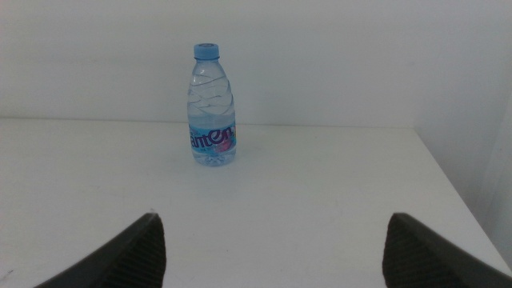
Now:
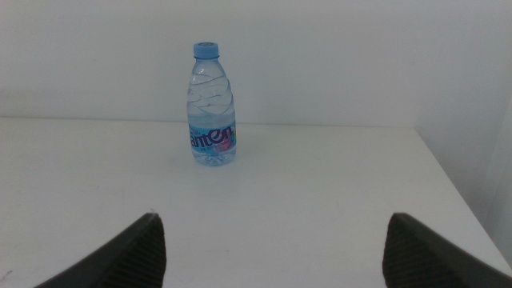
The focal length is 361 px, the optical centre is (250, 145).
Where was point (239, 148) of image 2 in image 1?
[239, 148]
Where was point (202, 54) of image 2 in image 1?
[202, 54]
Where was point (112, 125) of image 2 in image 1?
[112, 125]
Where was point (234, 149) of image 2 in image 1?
[233, 149]
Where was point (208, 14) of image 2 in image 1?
[208, 15]
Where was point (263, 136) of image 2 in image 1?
[263, 137]
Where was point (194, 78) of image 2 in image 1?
[195, 78]
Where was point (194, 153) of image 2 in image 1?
[194, 153]
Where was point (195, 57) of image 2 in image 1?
[195, 58]
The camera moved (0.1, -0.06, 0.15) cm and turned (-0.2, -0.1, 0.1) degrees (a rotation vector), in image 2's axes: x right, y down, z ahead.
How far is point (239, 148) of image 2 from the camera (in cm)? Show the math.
Match in image 1: (239, 148)
Lens distortion: small
Corrected for the turn = (239, 148) rotated by (0.2, 0.1, -0.1) degrees = (240, 147)
Parallax in x = 240 − 239 = 1 px, too small to triangulate
Depth by eye ≈ 57.0 cm
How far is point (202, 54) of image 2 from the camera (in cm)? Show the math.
Match in image 1: (202, 54)
Lens distortion: small
Corrected for the turn = (202, 54) rotated by (0.2, 0.1, -0.1) degrees = (202, 53)
Parallax in y = 53 − 54 = -1 px, too small to triangulate
Depth by eye ≈ 45.8 cm
